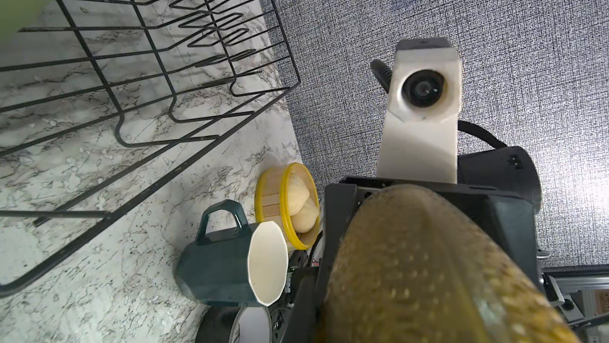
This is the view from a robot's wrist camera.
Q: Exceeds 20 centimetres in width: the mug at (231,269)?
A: No
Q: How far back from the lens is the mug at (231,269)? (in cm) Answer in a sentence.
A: Relative to the camera, the mug at (231,269) sits at a depth of 26.6 centimetres.
